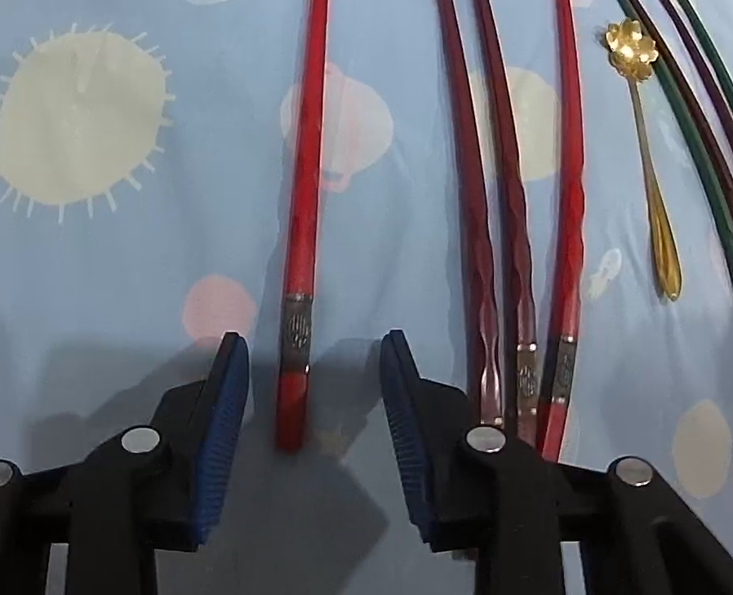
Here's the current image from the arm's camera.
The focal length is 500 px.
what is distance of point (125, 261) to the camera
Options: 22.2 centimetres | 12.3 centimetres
12.3 centimetres

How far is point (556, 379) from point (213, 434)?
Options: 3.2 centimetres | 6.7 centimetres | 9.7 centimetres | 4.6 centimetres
9.7 centimetres

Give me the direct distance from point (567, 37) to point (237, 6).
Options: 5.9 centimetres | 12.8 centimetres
12.8 centimetres

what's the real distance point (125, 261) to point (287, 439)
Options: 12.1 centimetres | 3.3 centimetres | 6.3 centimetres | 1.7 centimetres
6.3 centimetres

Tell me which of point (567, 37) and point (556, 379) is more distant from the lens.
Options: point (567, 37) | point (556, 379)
point (567, 37)

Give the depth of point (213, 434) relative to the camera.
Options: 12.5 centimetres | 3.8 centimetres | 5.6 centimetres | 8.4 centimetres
8.4 centimetres

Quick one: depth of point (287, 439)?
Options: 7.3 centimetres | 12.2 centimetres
12.2 centimetres

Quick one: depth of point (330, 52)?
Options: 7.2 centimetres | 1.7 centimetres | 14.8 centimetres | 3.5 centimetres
14.8 centimetres

